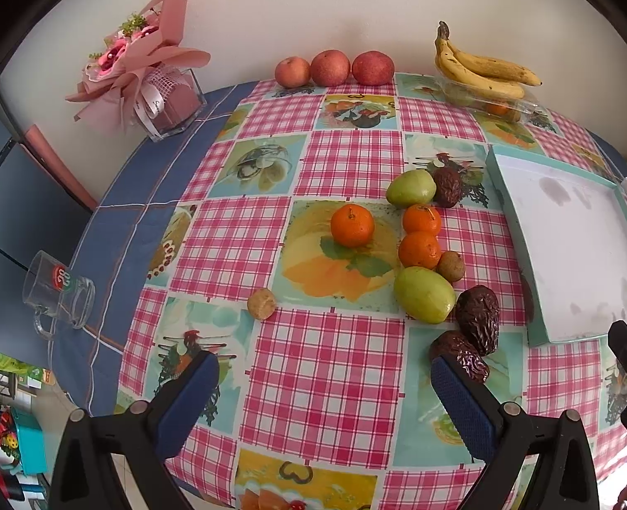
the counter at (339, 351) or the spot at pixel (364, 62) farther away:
The spot at pixel (364, 62).
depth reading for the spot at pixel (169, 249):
0.28 meters.
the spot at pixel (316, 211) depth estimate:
0.26 meters.
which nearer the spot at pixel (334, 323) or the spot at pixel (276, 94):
The spot at pixel (334, 323).
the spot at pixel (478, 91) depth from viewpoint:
0.27 meters.
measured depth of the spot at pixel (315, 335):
0.20 meters.
